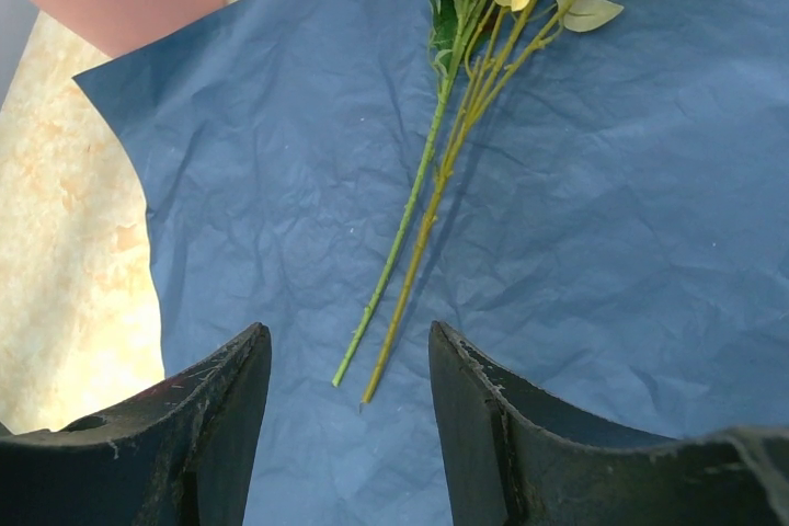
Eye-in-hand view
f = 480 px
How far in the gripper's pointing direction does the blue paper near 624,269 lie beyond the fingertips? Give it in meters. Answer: 0.098
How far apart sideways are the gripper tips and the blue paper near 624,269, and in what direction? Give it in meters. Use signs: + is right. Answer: 0.160
